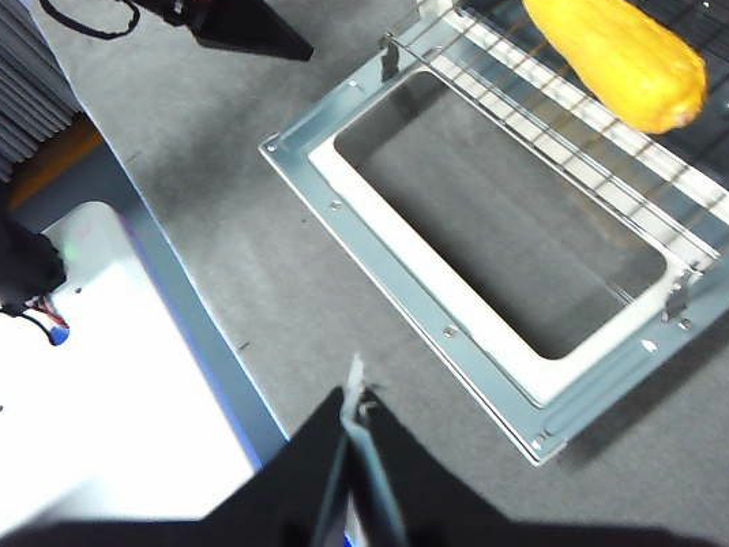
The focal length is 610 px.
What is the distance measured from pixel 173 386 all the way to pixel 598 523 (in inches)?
11.12

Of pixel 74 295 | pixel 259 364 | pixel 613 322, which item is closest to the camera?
pixel 613 322

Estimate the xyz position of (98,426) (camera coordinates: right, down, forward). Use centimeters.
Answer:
(-18.7, 10.8, 43.1)

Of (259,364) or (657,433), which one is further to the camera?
(259,364)

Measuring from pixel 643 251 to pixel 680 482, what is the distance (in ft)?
0.450

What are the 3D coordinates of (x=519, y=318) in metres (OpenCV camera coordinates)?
(0.097, 0.028, 0.387)

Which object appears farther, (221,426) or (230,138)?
(230,138)

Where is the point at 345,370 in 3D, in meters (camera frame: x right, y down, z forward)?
(-0.013, 0.064, 0.402)

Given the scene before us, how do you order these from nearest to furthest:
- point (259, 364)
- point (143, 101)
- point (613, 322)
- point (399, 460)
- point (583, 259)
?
point (399, 460), point (613, 322), point (583, 259), point (259, 364), point (143, 101)

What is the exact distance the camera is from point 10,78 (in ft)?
4.886

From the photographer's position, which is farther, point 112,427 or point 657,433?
point 112,427

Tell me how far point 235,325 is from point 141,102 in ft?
0.837

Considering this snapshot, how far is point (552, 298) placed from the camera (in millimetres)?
387

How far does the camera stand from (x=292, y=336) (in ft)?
1.386

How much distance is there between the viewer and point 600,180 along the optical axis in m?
0.381

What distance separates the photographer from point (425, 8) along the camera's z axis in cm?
46.7

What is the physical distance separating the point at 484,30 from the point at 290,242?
20.2 cm

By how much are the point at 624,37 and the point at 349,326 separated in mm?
231

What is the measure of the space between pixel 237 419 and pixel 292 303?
8.7 cm

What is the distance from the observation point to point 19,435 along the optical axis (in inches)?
17.56

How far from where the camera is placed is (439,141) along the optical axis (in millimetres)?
460

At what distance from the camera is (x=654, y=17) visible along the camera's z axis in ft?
1.365

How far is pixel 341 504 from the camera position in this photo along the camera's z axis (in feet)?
0.345
